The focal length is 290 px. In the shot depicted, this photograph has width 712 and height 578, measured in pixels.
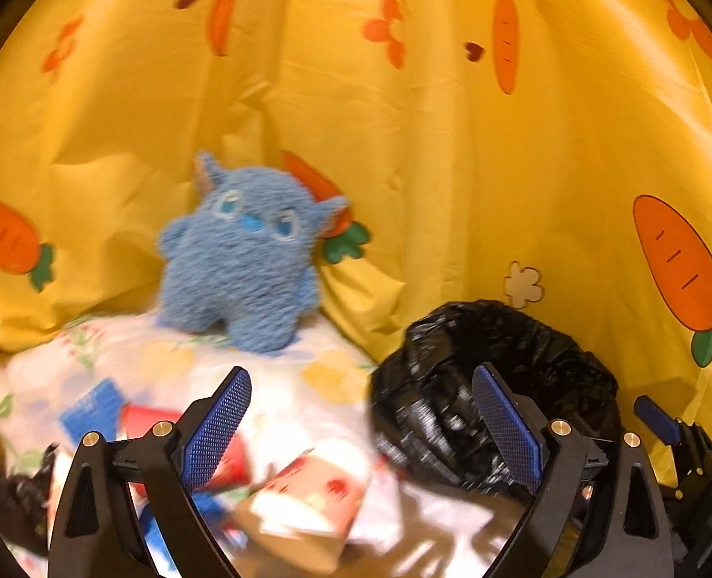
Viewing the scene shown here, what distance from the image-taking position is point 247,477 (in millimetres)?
179

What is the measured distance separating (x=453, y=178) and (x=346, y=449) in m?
0.330

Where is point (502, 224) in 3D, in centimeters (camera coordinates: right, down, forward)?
(18.4, -8.2, 32.8)

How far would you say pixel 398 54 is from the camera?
0.223m

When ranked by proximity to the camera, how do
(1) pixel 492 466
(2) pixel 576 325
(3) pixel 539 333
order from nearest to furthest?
(1) pixel 492 466
(2) pixel 576 325
(3) pixel 539 333

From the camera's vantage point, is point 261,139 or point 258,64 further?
point 261,139

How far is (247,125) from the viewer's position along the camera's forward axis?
12.54 inches

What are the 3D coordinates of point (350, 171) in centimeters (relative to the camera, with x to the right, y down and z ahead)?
(-0.7, -12.9, 30.2)

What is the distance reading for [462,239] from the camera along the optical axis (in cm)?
37.3

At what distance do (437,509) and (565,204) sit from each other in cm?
32.4

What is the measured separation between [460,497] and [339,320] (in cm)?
26.3

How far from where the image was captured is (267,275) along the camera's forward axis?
288 mm

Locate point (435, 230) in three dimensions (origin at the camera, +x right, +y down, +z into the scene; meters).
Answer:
(0.104, -0.077, 0.366)

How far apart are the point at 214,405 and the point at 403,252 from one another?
0.314 m

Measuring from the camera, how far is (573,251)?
265 millimetres

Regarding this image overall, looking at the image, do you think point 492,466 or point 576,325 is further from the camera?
point 576,325

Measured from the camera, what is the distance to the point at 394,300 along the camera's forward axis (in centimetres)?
37.6

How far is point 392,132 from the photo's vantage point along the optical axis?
0.875 feet

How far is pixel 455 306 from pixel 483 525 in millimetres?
233

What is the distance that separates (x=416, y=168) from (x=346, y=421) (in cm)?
29.1

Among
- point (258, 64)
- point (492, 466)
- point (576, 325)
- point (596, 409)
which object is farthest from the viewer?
point (576, 325)

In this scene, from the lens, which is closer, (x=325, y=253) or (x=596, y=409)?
(x=596, y=409)

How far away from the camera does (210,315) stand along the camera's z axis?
0.295m
